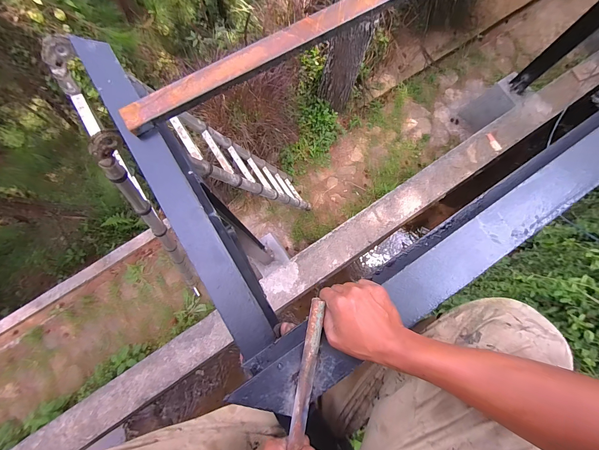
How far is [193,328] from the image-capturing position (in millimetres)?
2413

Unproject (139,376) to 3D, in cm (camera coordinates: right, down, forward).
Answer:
(-133.9, 127.0, 235.2)

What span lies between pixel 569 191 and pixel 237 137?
2490 millimetres

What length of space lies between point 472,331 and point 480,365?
7.8cm

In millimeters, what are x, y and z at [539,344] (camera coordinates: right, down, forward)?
(280, 139, 326)

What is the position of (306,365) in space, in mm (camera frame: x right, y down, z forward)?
(9, 195, 388)

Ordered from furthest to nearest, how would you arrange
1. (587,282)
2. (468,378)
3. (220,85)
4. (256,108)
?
(256,108), (587,282), (220,85), (468,378)

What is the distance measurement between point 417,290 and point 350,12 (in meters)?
0.667

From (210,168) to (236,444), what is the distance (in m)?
1.047

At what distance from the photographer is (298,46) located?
0.665m

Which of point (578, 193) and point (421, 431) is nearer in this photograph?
point (421, 431)

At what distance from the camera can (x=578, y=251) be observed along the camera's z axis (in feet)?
5.381

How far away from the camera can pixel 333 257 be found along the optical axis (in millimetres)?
2527

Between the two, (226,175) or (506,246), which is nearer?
(506,246)

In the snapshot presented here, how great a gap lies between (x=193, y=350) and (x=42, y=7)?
2.703 meters

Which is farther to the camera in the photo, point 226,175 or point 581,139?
point 226,175

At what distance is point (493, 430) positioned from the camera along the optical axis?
0.330 m

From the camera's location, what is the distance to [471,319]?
38.7 centimetres

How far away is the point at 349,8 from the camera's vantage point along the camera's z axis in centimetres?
68.3

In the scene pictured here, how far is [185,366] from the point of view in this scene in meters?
2.344

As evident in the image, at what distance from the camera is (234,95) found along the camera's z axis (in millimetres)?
2408

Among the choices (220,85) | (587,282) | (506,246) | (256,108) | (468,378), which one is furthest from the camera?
(256,108)

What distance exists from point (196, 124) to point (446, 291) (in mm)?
1528
